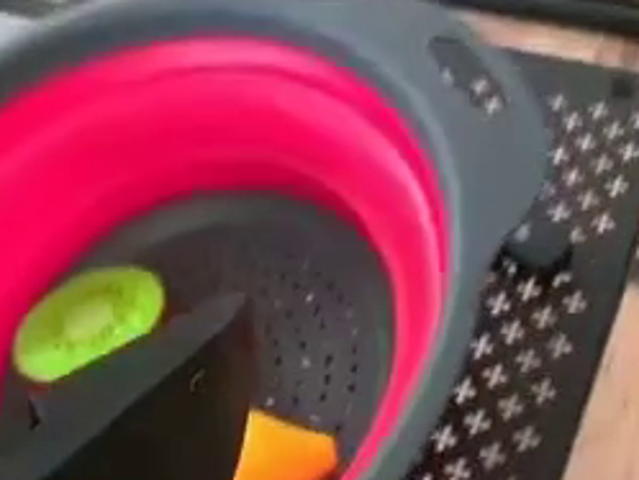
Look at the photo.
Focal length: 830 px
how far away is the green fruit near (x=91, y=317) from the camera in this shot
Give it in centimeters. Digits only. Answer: 27.3
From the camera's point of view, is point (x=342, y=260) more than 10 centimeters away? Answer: Yes
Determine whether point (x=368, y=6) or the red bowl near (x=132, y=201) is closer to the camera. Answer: point (x=368, y=6)
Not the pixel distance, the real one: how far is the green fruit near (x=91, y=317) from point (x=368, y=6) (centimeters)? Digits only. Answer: 12.9
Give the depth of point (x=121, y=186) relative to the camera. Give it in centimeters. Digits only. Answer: 30.4
